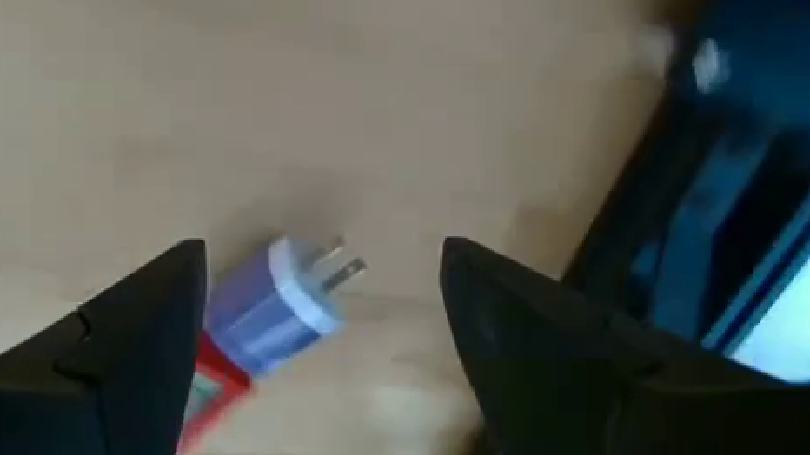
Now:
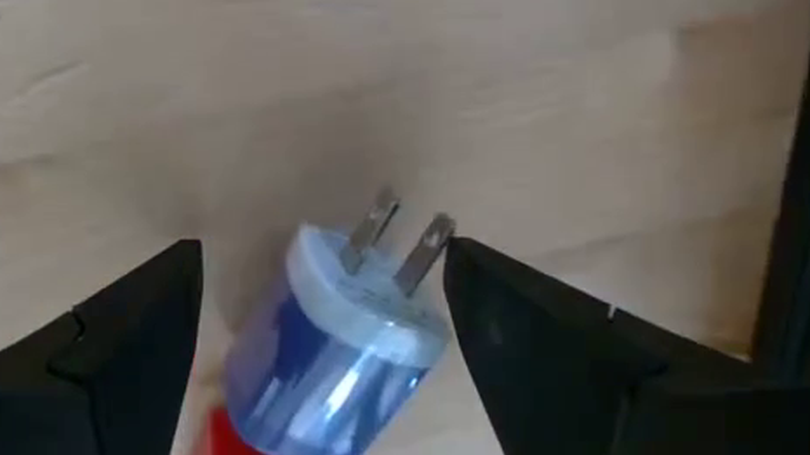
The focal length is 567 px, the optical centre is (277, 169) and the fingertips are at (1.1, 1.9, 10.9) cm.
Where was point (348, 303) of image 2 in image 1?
[296, 286]
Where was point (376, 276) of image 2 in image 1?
[314, 280]
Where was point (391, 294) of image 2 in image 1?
[318, 290]
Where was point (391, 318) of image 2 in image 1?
[314, 302]
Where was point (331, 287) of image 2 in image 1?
[291, 274]
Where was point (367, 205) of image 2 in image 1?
[323, 241]
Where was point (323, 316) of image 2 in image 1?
[282, 289]
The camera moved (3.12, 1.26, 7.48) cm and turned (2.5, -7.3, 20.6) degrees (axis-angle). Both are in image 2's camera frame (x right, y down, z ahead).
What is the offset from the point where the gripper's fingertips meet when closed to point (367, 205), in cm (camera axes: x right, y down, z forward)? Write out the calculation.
Match in image 1: (323, 241)
Lens distortion: small
Without the rotation = (323, 241) rotated by (-2.5, 7.3, -20.6) degrees = (424, 233)
Parallax in x = 424 - 367 = 57 px
Pixels from centre = 424 - 277 = 147 px
Depth = (focal length * move right - pixels from centre * move ahead) / parallax = (567 * 3.12 - 147 * 7.48) / 57 = (1769.04 - 1099.56) / 57 = 669.48 / 57 = 11.7 cm
Right of the camera = (x - centre x) * depth / focal length = (367 - 277) * 11.7 / 567 = 1.9 cm
Down from the camera = (y - centre y) * depth / focal length = (205 - 169) * 11.7 / 567 = 0.7 cm
From the fingertips = (right, down, depth) - fingertips = (1.9, 0.7, 11.7) - (1.1, 1.9, 10.9) = (0.8, -1.2, 0.8) cm
Would the fingertips close on that exact spot? maybe
